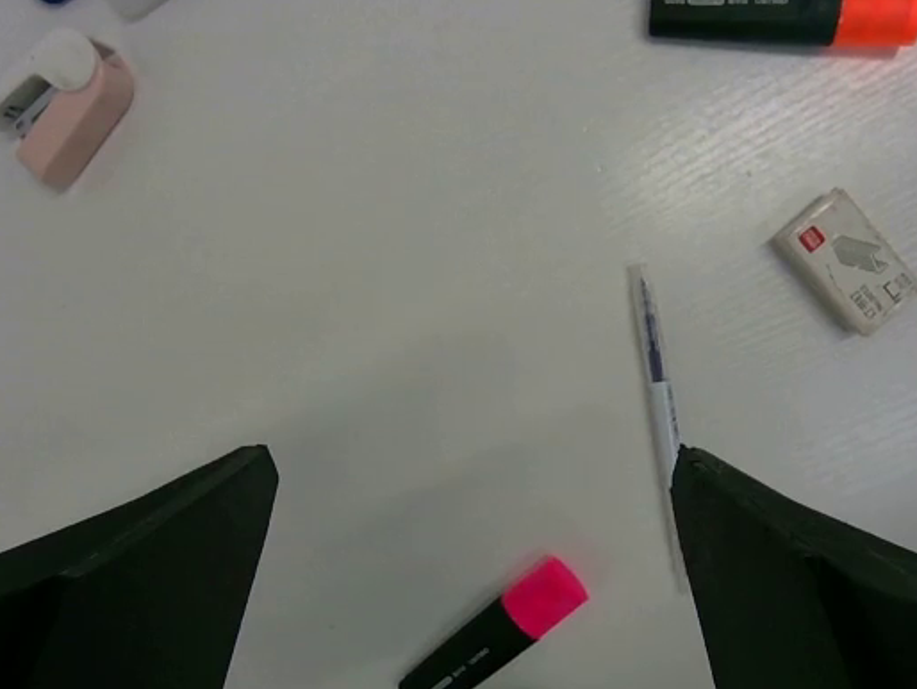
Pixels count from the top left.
<question>If air were blown at the white eraser from the photo's middle outward, which way would the white eraser be pushed, right or left?
A: right
B: left</question>
<answer>A</answer>
<question>Someone sees this photo reflected in a mirror. Which half, right or left, should they look at to find the white eraser?
A: left
B: right</question>
<answer>A</answer>
